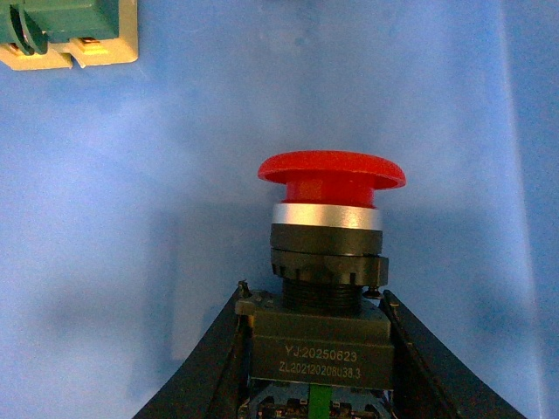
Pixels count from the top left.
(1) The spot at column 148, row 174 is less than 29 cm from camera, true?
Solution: yes
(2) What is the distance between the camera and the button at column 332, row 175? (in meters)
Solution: 0.081
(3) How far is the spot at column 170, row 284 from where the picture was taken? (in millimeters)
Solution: 112
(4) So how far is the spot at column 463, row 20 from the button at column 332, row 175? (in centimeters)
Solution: 9.2
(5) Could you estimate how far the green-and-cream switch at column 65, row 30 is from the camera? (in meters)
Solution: 0.100
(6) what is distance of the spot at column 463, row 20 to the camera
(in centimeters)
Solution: 12.4
